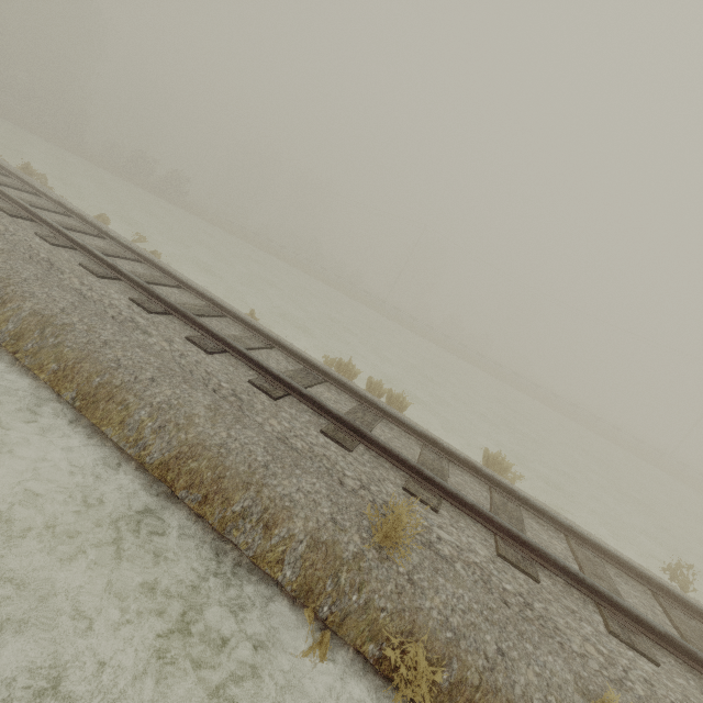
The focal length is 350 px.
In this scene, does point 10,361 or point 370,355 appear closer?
point 10,361

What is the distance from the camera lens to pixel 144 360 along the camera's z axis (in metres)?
5.00

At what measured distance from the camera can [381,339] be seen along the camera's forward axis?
23969 millimetres

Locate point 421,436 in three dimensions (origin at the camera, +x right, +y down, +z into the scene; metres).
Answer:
(1.34, 1.63, 6.73)

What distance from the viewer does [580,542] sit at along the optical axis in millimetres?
5934

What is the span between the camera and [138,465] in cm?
403

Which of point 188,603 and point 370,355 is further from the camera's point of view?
point 370,355

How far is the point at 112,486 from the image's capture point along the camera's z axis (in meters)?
3.90

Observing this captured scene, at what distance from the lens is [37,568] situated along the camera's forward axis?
3189 mm

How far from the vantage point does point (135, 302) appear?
624 centimetres

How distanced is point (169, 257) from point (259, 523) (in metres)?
16.2

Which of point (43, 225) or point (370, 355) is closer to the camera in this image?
point (43, 225)

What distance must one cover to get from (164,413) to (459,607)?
3.97 m

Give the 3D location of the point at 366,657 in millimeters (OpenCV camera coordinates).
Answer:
(137, 2835, 3258)

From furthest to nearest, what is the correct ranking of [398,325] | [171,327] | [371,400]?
[398,325] > [371,400] > [171,327]

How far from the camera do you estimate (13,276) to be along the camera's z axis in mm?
5488

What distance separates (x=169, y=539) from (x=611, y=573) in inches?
257

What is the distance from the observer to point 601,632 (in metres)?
4.09

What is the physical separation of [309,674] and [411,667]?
930mm

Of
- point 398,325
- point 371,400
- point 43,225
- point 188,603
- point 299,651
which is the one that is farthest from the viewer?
point 398,325
